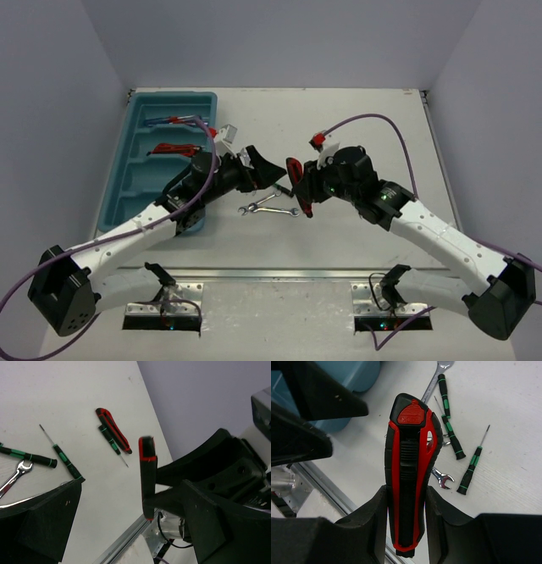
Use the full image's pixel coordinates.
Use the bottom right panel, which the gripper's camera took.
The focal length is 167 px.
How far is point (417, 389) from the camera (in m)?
0.38
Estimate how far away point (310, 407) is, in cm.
17.3
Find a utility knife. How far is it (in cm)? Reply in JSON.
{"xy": [408, 475], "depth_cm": 12.2}
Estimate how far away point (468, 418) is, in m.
0.34
